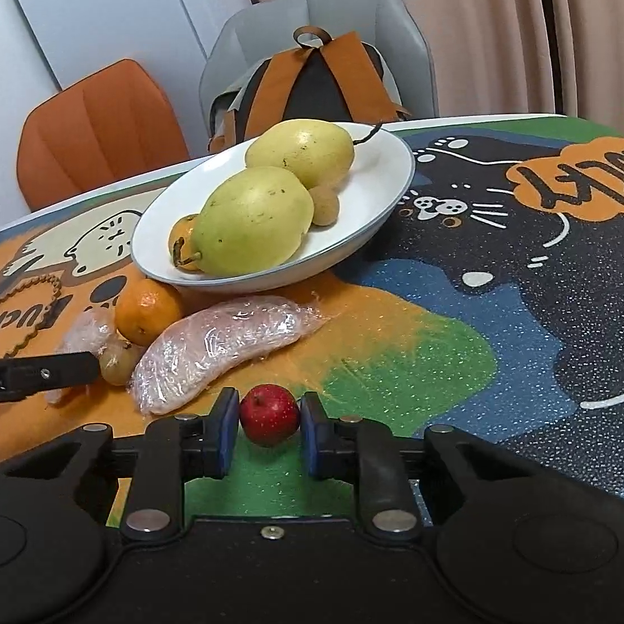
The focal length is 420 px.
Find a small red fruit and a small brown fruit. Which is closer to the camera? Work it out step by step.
Small red fruit: at (267, 413), depth: about 13.2 cm
Small brown fruit: at (324, 197), depth: about 27.3 cm
Compare the depths: 13.2 < 27.3
Closer to the camera: small red fruit
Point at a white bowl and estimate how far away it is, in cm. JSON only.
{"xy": [380, 174], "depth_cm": 27.8}
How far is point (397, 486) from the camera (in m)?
0.068
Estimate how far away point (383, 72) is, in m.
0.593
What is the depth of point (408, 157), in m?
0.251
